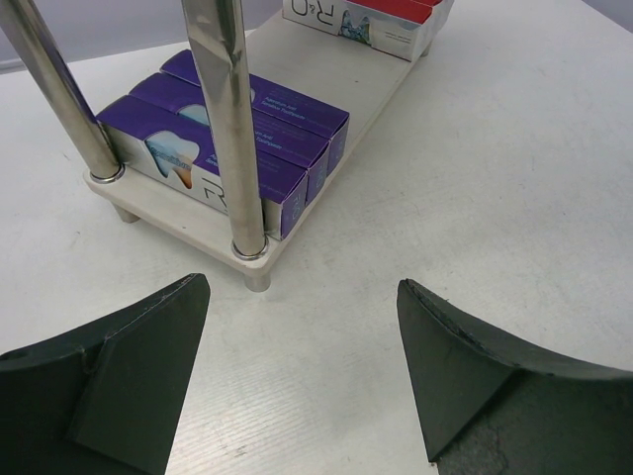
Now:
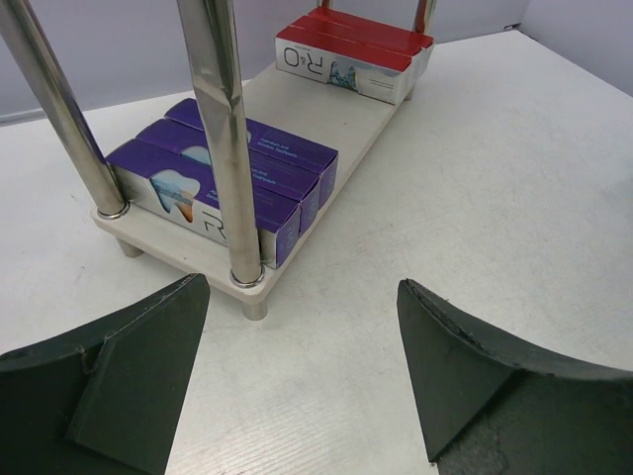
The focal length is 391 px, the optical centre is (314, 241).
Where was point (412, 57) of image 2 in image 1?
[433, 8]
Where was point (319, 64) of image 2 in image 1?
[330, 13]
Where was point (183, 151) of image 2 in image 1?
[181, 110]
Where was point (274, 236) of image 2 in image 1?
[279, 206]
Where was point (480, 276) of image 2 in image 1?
[493, 250]
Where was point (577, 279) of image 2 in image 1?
[594, 256]
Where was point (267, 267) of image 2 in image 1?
[271, 238]
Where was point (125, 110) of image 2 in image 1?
[119, 61]
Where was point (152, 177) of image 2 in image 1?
[147, 139]
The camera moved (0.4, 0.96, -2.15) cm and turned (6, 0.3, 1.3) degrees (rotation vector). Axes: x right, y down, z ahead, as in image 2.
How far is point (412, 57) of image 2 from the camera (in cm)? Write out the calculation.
Same point in image 1: (433, 8)
Lens distortion: small
With the camera's turn undone = (433, 8) rotated by (-6, -0.3, -1.3) degrees = (420, 58)
Parallax in x = 420 − 412 = 8 px, too small to triangulate
Depth by eye ≈ 50.6 cm
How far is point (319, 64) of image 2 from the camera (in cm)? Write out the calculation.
Same point in image 1: (330, 13)
Lens distortion: small
With the camera's turn undone = (330, 13) rotated by (-6, -0.3, -1.3) degrees = (323, 65)
Parallax in x = 323 − 319 = 4 px, too small to triangulate
Depth by eye ≈ 52.6 cm
